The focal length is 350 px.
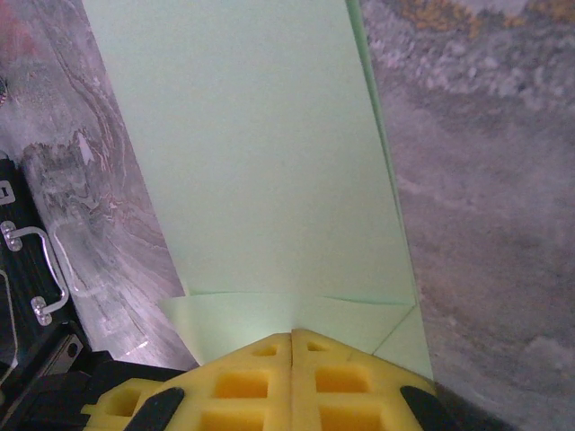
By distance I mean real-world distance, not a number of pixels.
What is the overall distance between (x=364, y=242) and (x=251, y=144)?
1.42 inches

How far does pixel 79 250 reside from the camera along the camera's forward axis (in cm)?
29.6

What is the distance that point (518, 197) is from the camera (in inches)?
1.82

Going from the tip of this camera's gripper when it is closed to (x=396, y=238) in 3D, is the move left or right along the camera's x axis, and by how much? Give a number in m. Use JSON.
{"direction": "right", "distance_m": 0.018}

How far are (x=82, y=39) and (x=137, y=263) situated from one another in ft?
0.349

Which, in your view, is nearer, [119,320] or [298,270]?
[298,270]

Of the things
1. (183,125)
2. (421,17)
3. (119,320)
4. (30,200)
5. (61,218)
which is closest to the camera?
(421,17)

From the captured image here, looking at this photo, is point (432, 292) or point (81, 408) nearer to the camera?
point (432, 292)

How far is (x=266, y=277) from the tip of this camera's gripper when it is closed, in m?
0.020

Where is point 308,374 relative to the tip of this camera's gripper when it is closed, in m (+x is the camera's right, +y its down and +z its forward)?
(0.003, -0.005, -0.026)

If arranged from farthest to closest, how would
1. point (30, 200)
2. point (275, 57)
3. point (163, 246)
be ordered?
point (30, 200), point (163, 246), point (275, 57)

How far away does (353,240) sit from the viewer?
0.227 feet

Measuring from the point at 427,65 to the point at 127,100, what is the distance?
4.47 inches

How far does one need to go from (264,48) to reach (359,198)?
0.119ft

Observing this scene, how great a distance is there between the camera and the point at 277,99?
7.2 cm

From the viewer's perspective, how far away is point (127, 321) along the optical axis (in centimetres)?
24.3

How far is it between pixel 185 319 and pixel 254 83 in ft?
0.369

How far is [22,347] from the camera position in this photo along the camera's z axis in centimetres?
40.1

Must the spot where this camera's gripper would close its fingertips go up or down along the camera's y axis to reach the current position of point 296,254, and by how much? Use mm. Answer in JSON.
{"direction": "up", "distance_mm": 26}

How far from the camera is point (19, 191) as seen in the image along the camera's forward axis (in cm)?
41.1

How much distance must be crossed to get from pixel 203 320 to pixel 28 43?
0.209 meters

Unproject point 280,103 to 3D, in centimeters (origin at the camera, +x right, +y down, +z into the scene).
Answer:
(-0.2, -2.3, 7.2)

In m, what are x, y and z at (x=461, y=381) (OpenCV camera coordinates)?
(0.030, 0.029, 0.061)

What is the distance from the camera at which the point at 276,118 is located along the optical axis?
74mm

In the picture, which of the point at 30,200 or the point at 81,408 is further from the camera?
the point at 30,200

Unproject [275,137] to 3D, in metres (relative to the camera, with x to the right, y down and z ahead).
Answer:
(-0.003, -0.017, 0.076)

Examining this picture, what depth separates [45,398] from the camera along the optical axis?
12.2 cm
